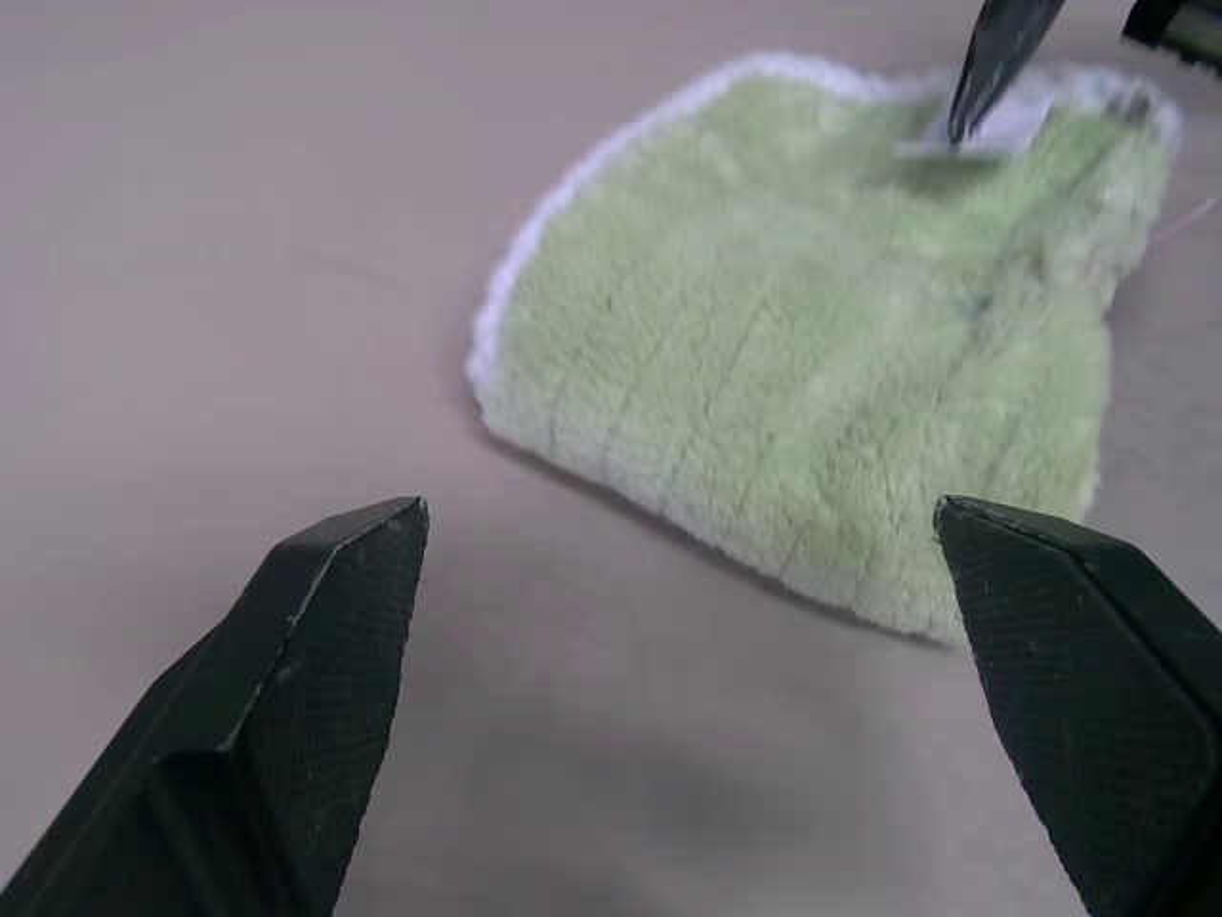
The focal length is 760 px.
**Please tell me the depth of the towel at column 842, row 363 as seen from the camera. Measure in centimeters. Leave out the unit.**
14.6

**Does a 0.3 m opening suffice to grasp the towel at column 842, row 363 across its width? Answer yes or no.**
yes

